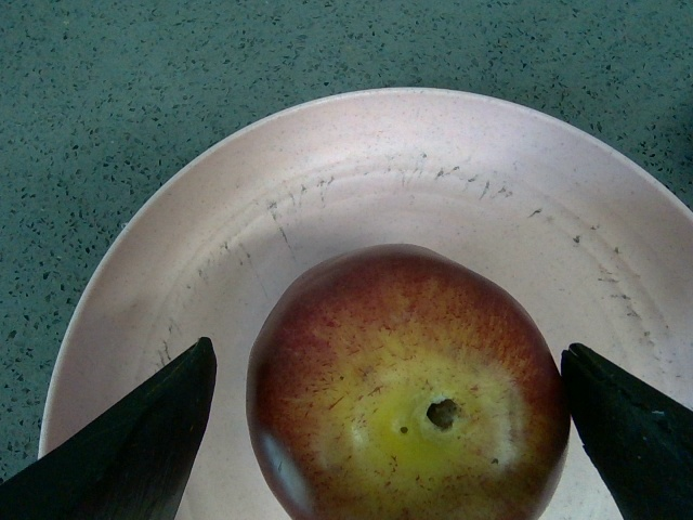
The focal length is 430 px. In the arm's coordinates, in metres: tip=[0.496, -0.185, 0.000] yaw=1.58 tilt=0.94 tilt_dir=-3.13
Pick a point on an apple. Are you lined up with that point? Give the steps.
Apple: pixel (407, 400)
Where the gripper would land, going straight down: (383, 357)
Error right in the image ≈ 0.002 m
Error up in the image ≈ -0.012 m
Image right, in the arm's axes = (cos(yaw), sin(yaw)) = (cos(1.58), sin(1.58)) = (-0.009, 1.000)
Image up, in the arm's axes = (-sin(yaw), cos(yaw)) = (-1.000, -0.009)
Move = error right · image right + error up · image up = 0.002 · (-0.009, 1.000) + (-0.012) · (-1.000, -0.009) = (0.012, 0.002) m
New position = tip + move = (0.496, -0.185) + (0.012, 0.002) = (0.508, -0.183) m
Length of the move = √(0.012² + 0.002²) = 0.012 m
Lined up (within 0.02 m)? 0.012 < 0.02, so yes
